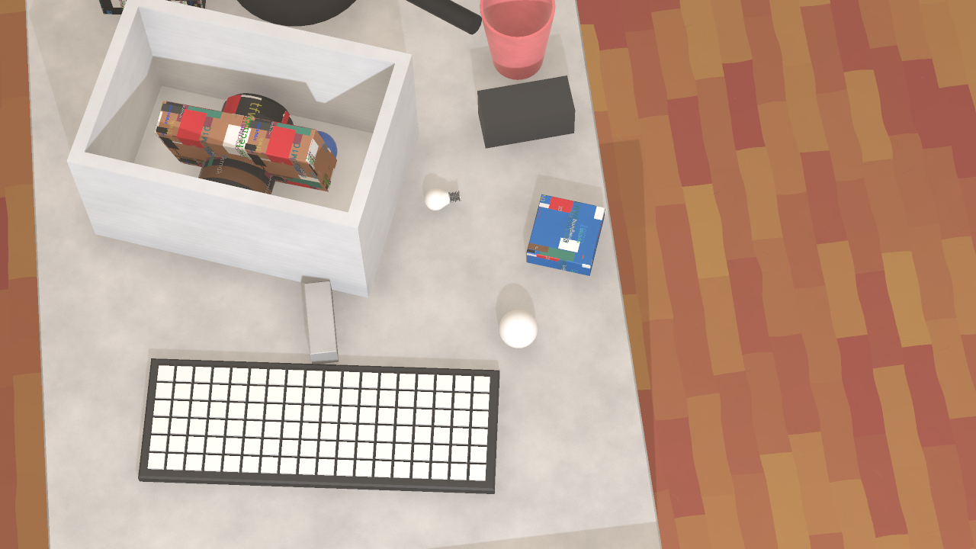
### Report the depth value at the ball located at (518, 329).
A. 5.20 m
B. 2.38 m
B.

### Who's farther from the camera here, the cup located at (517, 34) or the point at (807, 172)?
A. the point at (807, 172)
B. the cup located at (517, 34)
A.

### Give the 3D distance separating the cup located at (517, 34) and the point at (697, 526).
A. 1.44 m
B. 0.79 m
B.

